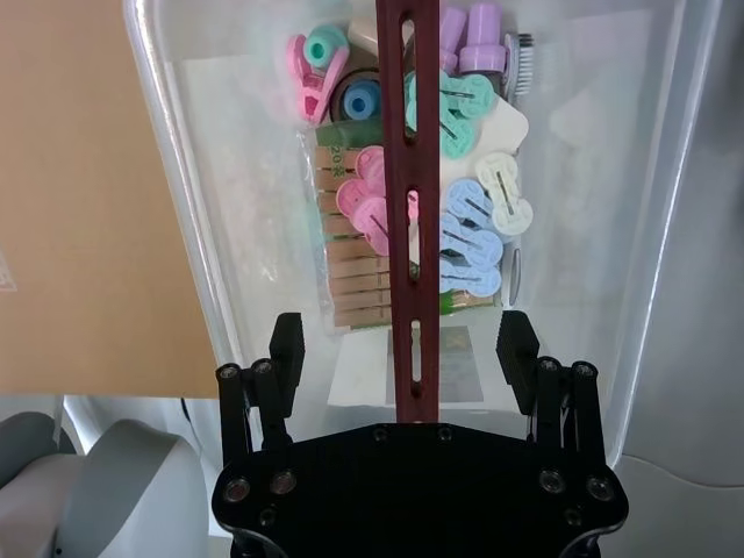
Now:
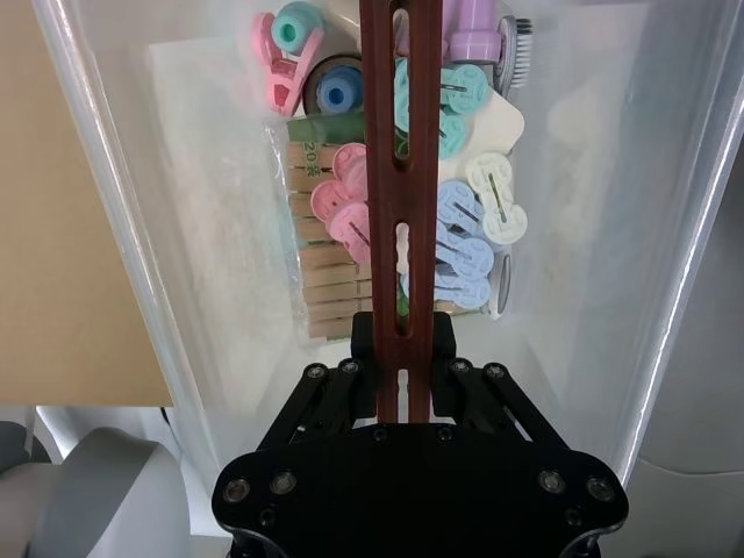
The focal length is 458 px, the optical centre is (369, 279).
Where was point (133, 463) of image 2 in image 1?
[153, 456]
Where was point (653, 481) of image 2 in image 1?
[671, 491]
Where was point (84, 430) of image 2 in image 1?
[107, 422]
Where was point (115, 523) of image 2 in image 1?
[137, 513]
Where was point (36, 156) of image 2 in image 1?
[72, 159]
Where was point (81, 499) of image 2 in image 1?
[105, 489]
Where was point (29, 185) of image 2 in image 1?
[64, 186]
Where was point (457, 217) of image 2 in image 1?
[469, 212]
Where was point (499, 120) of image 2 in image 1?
[504, 123]
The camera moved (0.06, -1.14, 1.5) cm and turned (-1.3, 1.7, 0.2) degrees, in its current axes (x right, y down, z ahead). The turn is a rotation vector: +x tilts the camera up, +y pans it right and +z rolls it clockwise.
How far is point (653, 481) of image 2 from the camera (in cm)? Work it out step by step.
Same point in image 1: (671, 491)
Lens distortion: small
Without the rotation = (671, 491) rotated by (1.3, -1.7, -0.2) degrees = (650, 474)
Shift in y = 474 - 481 = -7 px, too small to triangulate
Depth by eye: about 117.3 cm
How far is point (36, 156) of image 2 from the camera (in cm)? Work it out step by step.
Same point in image 1: (72, 159)
Lens distortion: small
Without the rotation = (72, 159) rotated by (1.3, -1.7, -0.2) degrees = (50, 146)
Shift in x = 50 - 36 = 14 px
Pixels from centre = 50 - 369 = -319 px
Depth = (focal length * move right - pixels from centre * move ahead) / shift = (458 * 0.06 - (-319) * 1.5) / 14 = (27.48 - (-478.5)) / 14 = 505.98 / 14 = 36.1 cm
